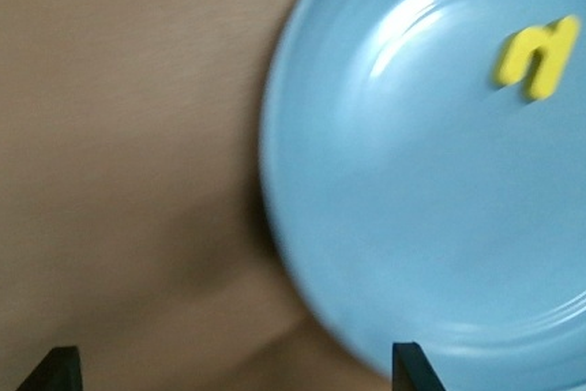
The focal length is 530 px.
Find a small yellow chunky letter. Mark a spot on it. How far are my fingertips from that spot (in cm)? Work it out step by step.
Where the fingertips would meet: at (238, 352), depth ≈ 16.4 cm
Small yellow chunky letter: at (540, 56), depth ≈ 20.2 cm
Ahead = object depth − fingertip depth = 20.2 − 16.4 = 3.8 cm
Right of the fingertips ≈ 11.4 cm
Down from the fingertips ≈ -10.0 cm
Total distance = √(ahead² + right² + down²) = √(3.8² + 11.4² + (-10.0)²) = 15.6 cm
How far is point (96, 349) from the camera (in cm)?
19.6
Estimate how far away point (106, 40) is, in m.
0.19
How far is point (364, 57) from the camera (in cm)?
19.8
